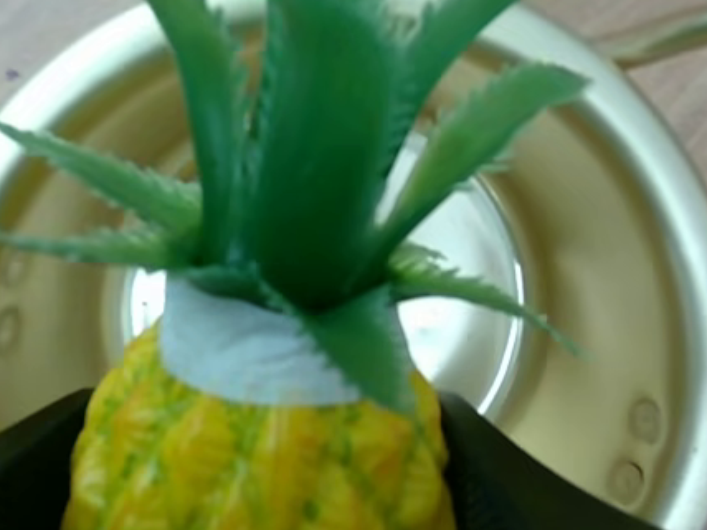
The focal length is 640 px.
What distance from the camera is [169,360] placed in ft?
0.304

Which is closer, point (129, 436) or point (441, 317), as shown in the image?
point (129, 436)

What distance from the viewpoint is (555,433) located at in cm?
17.6

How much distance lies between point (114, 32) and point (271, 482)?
0.079m

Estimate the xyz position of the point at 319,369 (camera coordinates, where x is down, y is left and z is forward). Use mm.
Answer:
(14, 5, 90)

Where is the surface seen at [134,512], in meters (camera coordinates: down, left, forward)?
(0.032, 0.028, 0.083)

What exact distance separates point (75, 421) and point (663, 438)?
0.388 feet

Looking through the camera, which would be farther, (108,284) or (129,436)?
(108,284)

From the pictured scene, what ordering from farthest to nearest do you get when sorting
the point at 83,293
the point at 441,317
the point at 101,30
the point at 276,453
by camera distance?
the point at 441,317
the point at 83,293
the point at 101,30
the point at 276,453

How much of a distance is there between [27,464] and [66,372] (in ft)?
0.264

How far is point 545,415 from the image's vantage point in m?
0.183

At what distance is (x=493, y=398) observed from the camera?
0.202 m

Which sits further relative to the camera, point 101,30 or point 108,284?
point 108,284

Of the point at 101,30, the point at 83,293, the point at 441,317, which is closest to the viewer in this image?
the point at 101,30

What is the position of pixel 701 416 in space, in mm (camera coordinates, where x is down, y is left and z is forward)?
(31, -70, 131)

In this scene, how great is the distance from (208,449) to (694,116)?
179mm

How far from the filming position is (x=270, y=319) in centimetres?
9.0

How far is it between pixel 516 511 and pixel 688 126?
160mm

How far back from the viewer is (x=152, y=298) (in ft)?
0.606

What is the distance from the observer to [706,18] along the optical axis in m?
0.189

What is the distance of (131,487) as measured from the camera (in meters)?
0.085

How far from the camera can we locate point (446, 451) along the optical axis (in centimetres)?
10.3
